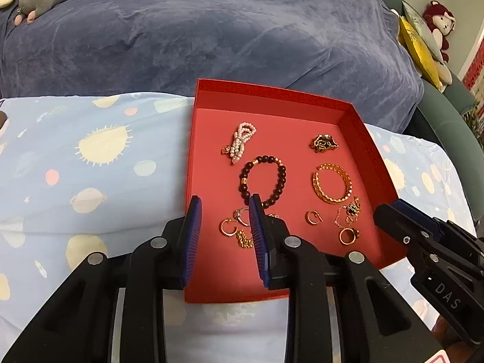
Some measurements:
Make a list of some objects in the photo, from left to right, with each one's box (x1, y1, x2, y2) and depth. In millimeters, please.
1. red box: [185, 79, 406, 303]; 298 mm
2. white pearl bracelet: [221, 122, 256, 165]; 270 mm
3. gold ring: [233, 207, 250, 227]; 202 mm
4. dark bead bracelet: [239, 156, 286, 209]; 218 mm
5. gold bracelet: [313, 163, 352, 204]; 228 mm
6. gold chain: [334, 196, 360, 229]; 224 mm

